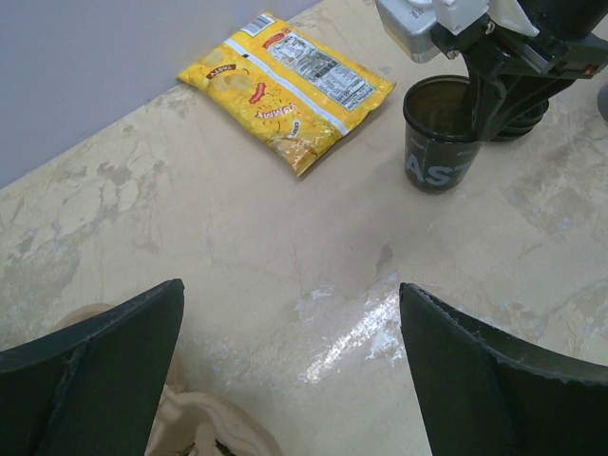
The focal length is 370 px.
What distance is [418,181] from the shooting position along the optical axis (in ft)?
1.338

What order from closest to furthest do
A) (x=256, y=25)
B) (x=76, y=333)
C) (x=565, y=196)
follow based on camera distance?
(x=76, y=333) → (x=565, y=196) → (x=256, y=25)

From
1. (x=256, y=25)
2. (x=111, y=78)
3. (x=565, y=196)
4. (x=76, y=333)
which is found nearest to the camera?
(x=76, y=333)

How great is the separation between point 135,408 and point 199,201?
341 mm

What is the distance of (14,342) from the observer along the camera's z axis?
0.365 metres

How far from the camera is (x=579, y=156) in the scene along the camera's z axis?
43.3 cm

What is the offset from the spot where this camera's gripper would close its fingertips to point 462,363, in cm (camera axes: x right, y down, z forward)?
(4.5, 0.8, -5.9)

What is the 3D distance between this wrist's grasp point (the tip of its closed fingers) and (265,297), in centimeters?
23.3

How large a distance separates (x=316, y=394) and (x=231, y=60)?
41.7 centimetres

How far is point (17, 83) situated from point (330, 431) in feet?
1.549

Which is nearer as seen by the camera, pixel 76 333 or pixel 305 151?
pixel 76 333

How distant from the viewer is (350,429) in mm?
319

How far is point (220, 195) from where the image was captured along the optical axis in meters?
0.430

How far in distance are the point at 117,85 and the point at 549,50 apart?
465mm

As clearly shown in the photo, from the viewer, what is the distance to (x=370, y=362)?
1.123 ft

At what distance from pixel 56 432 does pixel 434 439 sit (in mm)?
96

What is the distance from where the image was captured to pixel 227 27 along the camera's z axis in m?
0.508

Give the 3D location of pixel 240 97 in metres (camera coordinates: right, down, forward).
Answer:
(-0.086, -0.166, 0.458)

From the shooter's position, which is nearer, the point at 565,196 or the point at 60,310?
the point at 60,310

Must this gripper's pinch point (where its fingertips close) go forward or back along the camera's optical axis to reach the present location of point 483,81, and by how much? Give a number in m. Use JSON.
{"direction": "forward", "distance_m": 0.111}

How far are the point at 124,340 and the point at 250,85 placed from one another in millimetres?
424

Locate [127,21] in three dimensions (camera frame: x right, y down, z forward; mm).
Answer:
(-209, -241, 420)

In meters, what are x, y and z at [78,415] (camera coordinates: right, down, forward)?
(-0.051, 0.041, 0.080)

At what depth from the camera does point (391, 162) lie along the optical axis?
1.443 feet

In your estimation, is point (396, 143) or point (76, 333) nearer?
point (76, 333)

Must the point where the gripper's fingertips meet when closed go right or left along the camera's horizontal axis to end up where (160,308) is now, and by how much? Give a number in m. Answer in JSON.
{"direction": "left", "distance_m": 0.042}

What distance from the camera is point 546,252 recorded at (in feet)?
1.252
